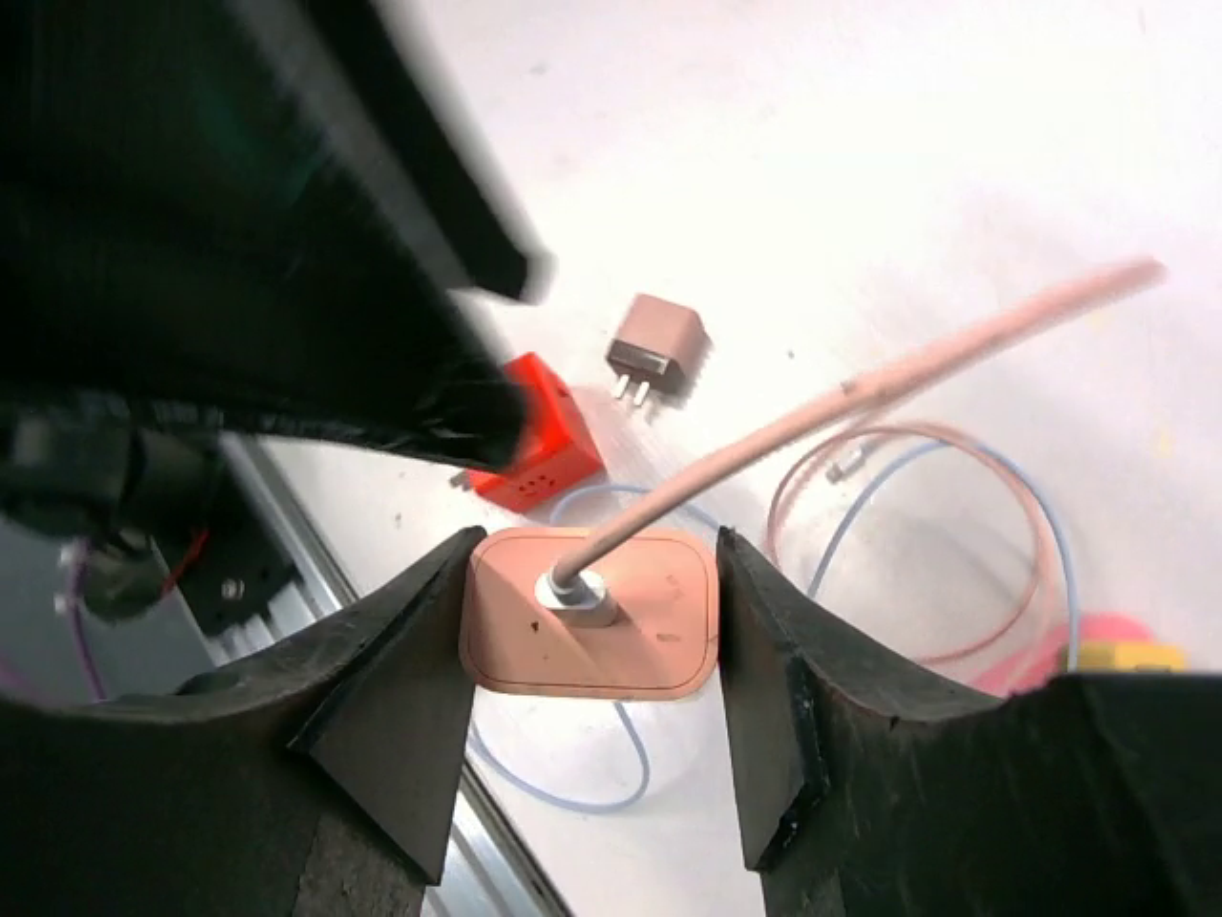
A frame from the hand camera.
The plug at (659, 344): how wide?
5.1 centimetres
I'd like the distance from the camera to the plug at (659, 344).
41.0 centimetres
